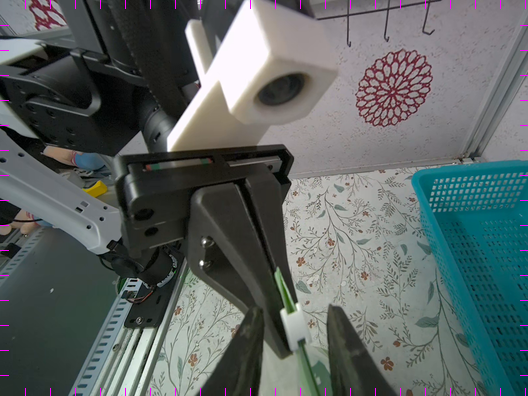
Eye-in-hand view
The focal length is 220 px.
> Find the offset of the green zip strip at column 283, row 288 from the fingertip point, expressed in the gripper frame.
left by 0.6 centimetres / up by 0.6 centimetres / forward by 1.0 centimetres
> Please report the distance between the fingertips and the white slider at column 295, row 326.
approximately 0.3 centimetres
